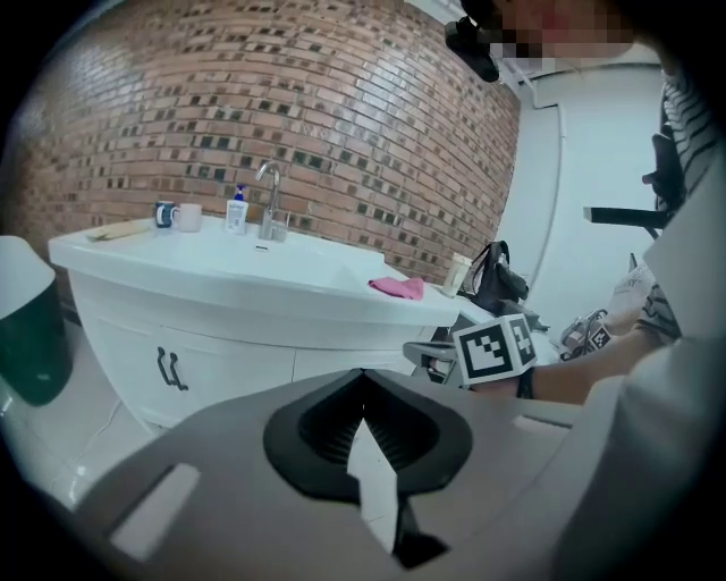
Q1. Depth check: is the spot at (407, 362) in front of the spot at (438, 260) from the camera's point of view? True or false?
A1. True

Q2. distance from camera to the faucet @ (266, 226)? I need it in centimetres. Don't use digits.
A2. Fifty-four centimetres

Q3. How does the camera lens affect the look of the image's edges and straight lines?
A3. The wide fisheye lens bends straight lines and leaves the corners dark.

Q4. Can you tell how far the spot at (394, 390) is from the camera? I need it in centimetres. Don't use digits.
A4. Eight centimetres

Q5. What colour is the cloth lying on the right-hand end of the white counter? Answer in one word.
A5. Pink

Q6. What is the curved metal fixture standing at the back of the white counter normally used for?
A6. It is normally used to supply running water for washing.

